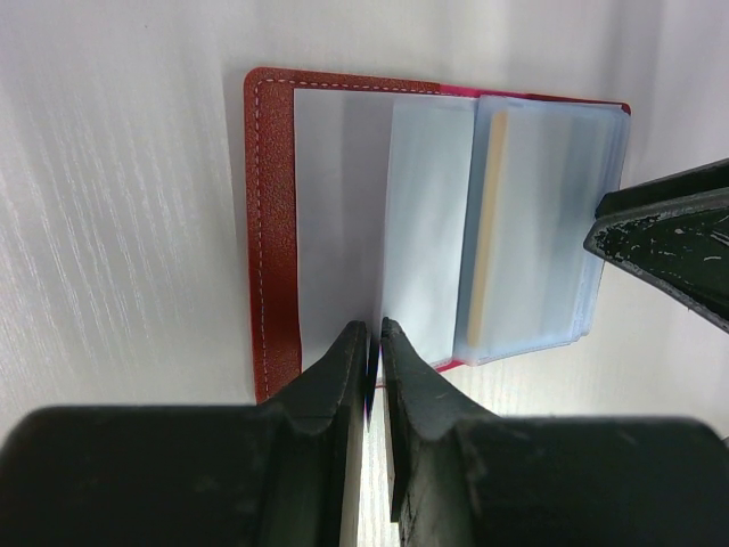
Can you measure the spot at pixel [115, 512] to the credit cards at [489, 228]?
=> about 14.9 cm
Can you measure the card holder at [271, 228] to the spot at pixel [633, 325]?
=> about 20.5 cm
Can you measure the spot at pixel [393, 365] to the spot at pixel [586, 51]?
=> about 14.6 cm
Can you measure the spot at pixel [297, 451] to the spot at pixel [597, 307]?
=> about 21.1 cm
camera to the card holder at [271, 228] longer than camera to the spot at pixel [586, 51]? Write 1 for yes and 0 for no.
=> 0
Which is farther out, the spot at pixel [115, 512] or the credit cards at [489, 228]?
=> the credit cards at [489, 228]
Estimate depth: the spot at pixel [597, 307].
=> about 21.8 cm
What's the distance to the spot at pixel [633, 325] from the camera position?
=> about 23.7 cm
